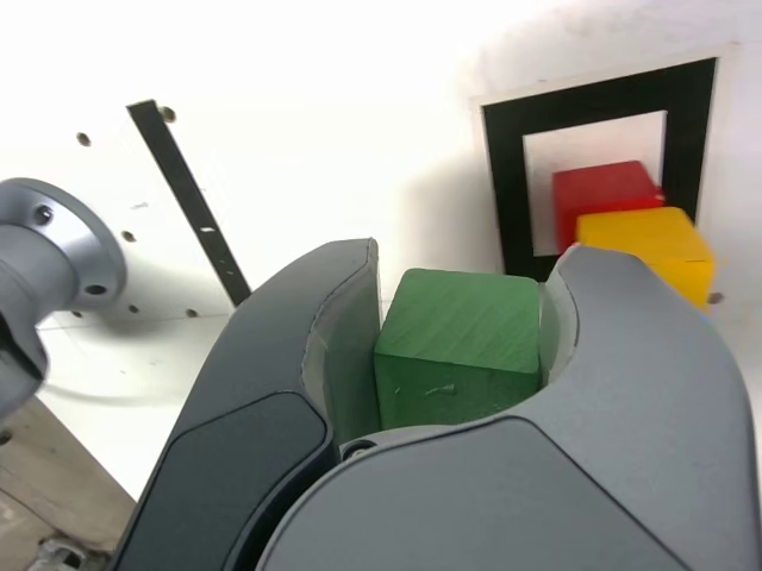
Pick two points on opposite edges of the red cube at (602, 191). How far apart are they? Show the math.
Physical size ≈ 4.6 cm
Endpoints: (555, 214), (645, 171)
Size in the image = √((645 - 555)² + (214 - 171)²) = 100 px
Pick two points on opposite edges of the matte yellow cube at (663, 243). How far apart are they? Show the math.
Physical size ≈ 4.9 cm
Endpoints: (606, 212), (713, 271)
Size in the image = √((713 - 606)² + (271 - 212)²) = 122 px
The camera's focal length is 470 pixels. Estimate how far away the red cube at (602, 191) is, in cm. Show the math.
Depth = focal length · physical size / size in the image = 470 · 4.6 / 100 = 21.6 cm
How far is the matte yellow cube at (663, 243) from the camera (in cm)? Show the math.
Depth = focal length · physical size / size in the image = 470 · 4.9 / 122 = 18.9 cm
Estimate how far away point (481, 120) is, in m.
0.23
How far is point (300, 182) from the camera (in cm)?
26.6
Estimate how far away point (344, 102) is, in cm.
23.5
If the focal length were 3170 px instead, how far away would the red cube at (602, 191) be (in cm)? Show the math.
Depth = focal length · physical size / size in the image = 3170 · 4.6 / 100 = 145.8 cm
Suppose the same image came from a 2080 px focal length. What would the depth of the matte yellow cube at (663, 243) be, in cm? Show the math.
Depth = focal length · physical size / size in the image = 2080 · 4.9 / 122 = 83.5 cm
